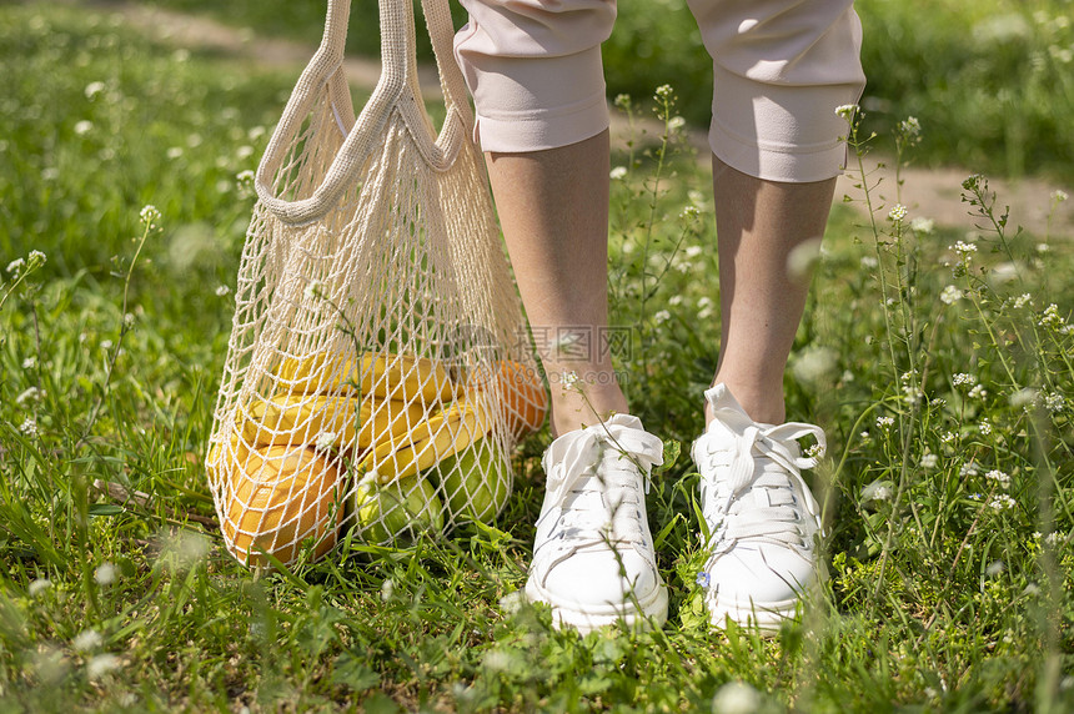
Prompt: Determine whether the white sneaker at (754,517) is narrower than 17 cm. Reply YES or NO.
Response: YES.

Prompt: Distance of the white sneaker at (754,517) from the lens? Report lengths in centimetres.
Response: Around 102.4 cm.

